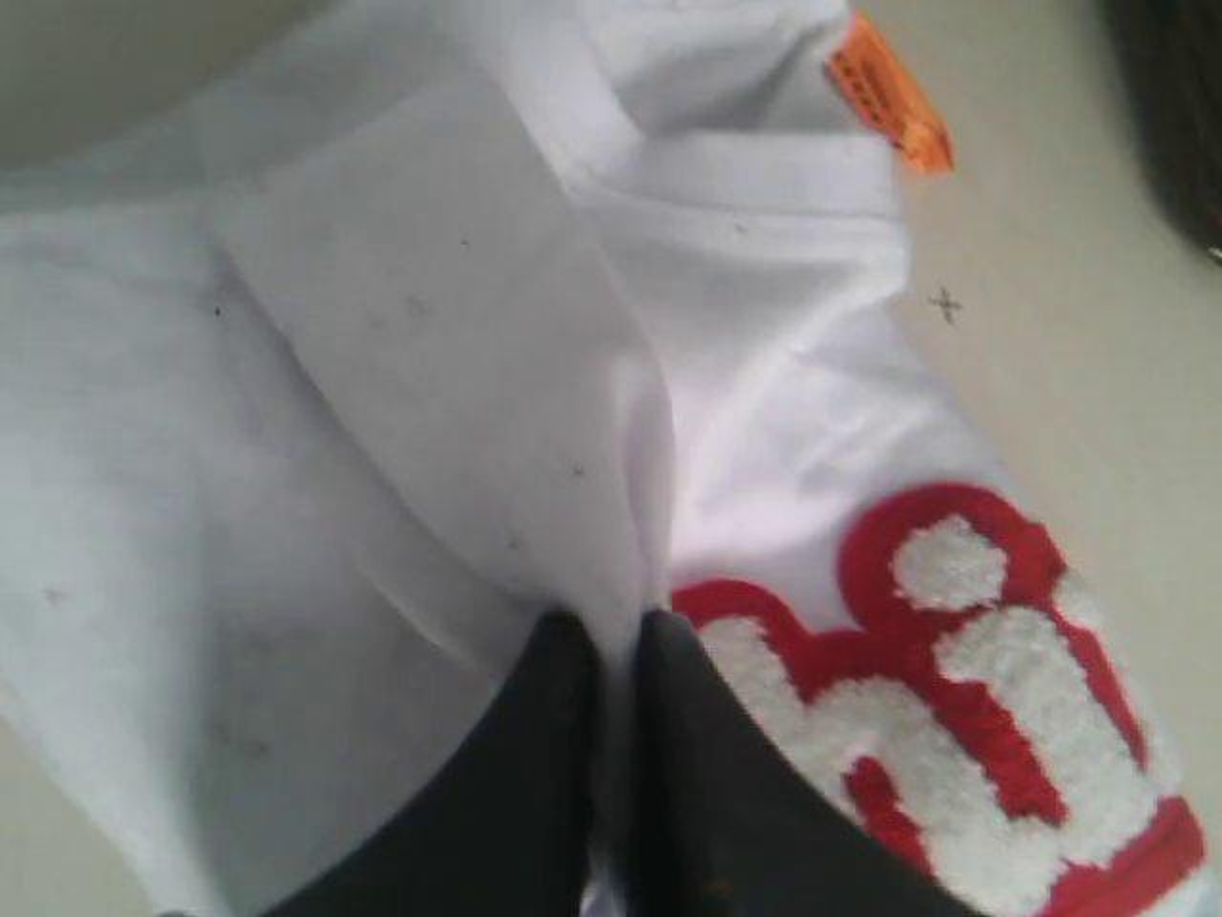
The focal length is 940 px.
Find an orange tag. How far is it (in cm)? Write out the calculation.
Position in the image: (871, 75)
Opposite edges: (846, 42), (942, 170)
Apparent size = √((942 - 846)² + (170 - 42)²) = 160 px
Real size ≈ 4.4 cm
Depth = focal length · real size / apparent size = 940 · 4.4 / 160 = 25.9 cm
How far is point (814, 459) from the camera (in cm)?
20.6
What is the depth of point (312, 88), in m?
0.200
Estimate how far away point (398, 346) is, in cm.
17.1
